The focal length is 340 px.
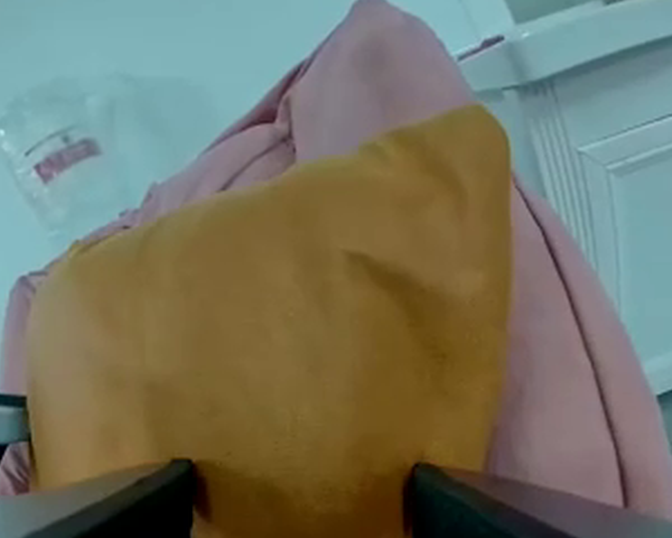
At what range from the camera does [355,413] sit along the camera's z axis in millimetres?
91

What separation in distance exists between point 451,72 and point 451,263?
0.125 m

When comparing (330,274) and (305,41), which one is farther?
(305,41)

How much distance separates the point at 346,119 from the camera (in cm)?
20.5

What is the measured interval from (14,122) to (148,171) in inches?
15.93

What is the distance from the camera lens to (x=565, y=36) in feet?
0.954

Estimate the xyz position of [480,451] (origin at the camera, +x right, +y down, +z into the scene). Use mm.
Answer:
(50, 60, 101)

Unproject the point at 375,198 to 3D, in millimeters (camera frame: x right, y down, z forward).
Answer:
(13, -23, 112)

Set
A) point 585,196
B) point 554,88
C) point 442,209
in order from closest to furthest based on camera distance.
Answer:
point 442,209, point 554,88, point 585,196

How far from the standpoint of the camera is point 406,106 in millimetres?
169

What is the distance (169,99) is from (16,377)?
837 mm

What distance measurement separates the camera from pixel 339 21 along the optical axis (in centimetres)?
73.6

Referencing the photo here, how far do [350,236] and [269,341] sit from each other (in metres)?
0.042

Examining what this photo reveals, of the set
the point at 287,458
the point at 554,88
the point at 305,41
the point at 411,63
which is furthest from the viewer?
the point at 305,41

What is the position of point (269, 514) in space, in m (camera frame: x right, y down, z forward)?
(-0.021, 0.084, 0.097)

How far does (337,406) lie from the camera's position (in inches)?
3.64

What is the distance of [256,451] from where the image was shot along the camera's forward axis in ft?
0.301

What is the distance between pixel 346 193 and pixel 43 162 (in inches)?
37.49

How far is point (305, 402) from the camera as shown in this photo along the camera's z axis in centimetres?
9.4

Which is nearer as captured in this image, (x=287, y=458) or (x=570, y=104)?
(x=287, y=458)

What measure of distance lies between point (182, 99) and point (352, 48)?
84.6 centimetres

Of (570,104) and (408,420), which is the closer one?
(408,420)

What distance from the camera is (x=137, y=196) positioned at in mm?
853
